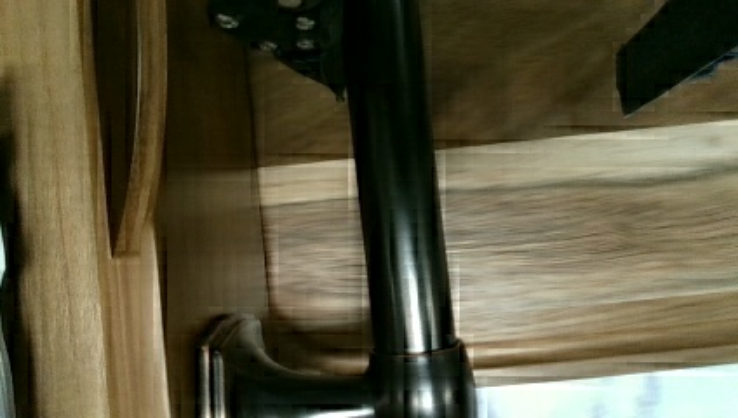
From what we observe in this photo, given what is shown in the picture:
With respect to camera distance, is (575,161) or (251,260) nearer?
(251,260)

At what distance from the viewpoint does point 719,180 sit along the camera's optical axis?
0.683ft

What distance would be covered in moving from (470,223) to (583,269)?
47mm

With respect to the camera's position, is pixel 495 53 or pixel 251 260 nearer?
pixel 251 260

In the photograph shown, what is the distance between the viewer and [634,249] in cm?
20.7

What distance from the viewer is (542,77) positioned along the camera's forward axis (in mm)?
209

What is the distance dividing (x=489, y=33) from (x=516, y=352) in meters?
0.123

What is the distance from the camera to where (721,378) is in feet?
0.697

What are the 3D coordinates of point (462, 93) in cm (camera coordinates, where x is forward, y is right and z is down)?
(20.8, 3.3, -4.3)

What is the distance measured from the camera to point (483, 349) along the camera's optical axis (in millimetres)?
205

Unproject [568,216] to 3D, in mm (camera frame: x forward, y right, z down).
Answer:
(207, 73, 5)

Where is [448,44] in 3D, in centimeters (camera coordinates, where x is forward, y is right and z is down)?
(20.9, 2.8, -6.2)

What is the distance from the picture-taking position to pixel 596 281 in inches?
8.11

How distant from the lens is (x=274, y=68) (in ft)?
0.679

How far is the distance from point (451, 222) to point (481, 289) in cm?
2.8

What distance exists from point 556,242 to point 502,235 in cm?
2.1

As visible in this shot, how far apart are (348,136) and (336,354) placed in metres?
0.083

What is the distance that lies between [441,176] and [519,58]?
0.182 feet

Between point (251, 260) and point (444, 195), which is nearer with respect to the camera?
point (251, 260)

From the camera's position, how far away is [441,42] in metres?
0.209

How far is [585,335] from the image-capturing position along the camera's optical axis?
206mm
